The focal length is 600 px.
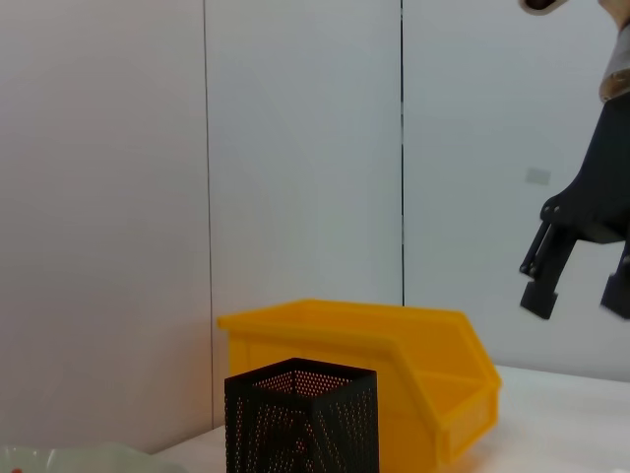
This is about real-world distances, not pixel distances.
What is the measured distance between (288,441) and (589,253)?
1.915 ft

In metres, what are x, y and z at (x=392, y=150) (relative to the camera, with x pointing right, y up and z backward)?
(0.125, 0.132, -0.894)

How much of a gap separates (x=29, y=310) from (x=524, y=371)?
62.0 cm

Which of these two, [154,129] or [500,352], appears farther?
[500,352]

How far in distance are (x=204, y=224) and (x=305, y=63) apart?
25.6cm

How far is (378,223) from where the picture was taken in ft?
2.849

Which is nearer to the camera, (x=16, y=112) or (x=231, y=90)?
(x=16, y=112)

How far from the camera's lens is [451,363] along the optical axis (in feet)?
1.816

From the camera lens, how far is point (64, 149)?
48.4cm

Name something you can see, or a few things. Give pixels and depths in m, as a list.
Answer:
- pen holder (300, 419): 0.339 m
- trash can (394, 365): 0.446 m

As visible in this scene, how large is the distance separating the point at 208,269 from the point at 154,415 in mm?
147

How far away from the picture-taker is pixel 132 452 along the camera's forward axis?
0.405 m

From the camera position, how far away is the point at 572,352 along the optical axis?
2.621 feet

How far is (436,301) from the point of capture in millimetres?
898

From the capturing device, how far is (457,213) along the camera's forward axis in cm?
87.4

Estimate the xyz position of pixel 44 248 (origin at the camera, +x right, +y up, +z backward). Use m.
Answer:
(-0.206, -0.008, -0.473)

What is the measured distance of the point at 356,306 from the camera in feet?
1.998

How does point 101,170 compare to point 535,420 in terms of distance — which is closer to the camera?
point 101,170
